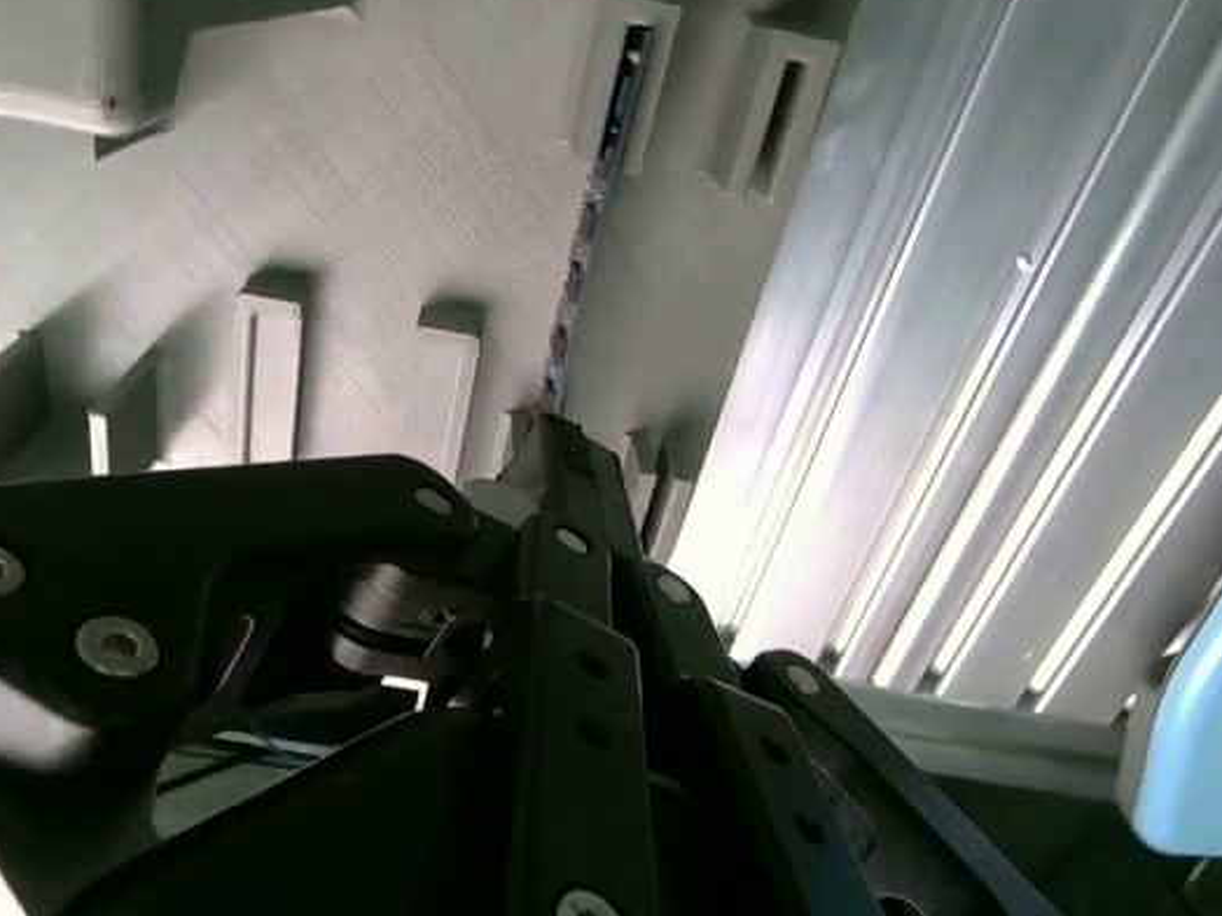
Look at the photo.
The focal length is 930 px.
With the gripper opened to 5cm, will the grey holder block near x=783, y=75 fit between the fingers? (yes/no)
Yes
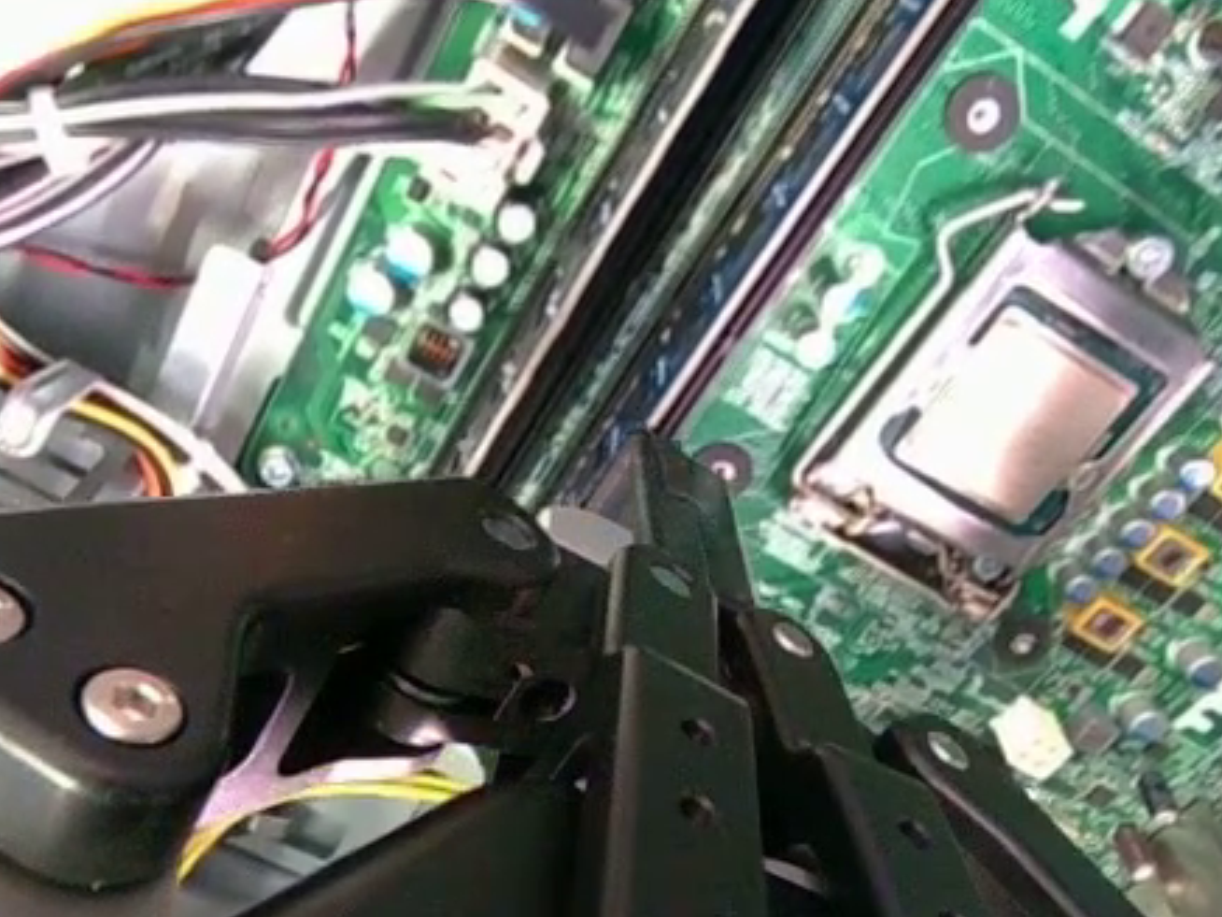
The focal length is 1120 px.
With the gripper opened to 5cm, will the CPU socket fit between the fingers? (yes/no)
No
